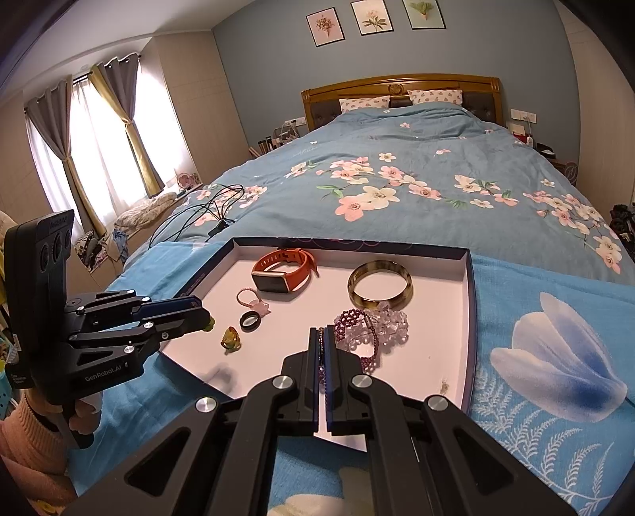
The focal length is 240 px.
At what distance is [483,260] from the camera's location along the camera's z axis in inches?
8.36

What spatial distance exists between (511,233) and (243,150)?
9.639 ft

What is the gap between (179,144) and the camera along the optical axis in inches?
77.23

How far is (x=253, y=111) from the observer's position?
228.3cm

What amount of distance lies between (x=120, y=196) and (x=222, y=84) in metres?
1.690

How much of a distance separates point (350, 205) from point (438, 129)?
3.881 feet

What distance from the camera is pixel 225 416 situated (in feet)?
0.220

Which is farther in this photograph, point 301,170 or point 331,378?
point 301,170

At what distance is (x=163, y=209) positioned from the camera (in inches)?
74.33

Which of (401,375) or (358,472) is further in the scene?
(401,375)

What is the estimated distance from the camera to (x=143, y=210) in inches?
68.74

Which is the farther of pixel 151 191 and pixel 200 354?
pixel 151 191

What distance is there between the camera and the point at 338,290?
0.793 feet

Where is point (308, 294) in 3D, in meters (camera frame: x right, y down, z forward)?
(-0.010, 0.020, 0.248)

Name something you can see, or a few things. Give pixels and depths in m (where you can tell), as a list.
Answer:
- clear bead bracelet (391, 324)
- brown bangle (379, 284)
- shallow white tray (470, 318): 0.156 m
- yellow ring (230, 339)
- black cable (206, 214)
- orange watch (284, 270)

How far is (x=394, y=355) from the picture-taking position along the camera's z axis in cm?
17.5

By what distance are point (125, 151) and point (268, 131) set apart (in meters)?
1.621

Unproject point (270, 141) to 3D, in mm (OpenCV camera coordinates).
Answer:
(-509, -1395, 2244)
